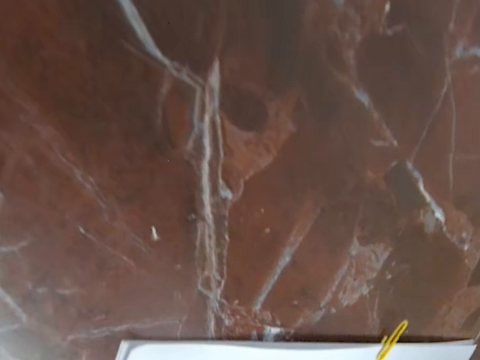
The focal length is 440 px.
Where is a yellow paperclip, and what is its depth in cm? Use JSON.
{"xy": [392, 339], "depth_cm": 19.4}
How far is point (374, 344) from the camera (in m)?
0.189
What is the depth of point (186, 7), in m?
0.093
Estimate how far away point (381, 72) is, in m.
0.126
